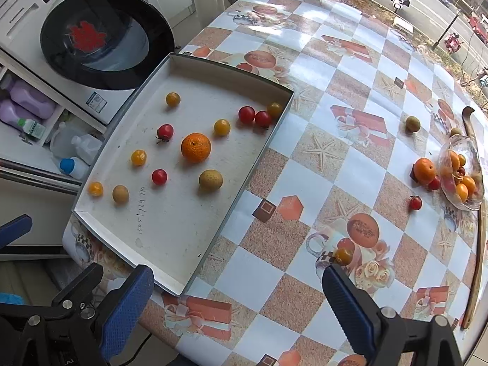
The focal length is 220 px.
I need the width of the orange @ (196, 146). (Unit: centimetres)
4 centimetres or so.
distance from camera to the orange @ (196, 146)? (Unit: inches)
About 10 inches from the camera.
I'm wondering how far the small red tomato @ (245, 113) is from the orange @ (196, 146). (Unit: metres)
I get 0.08 metres.
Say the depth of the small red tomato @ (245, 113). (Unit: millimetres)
I'd say 260 millimetres.
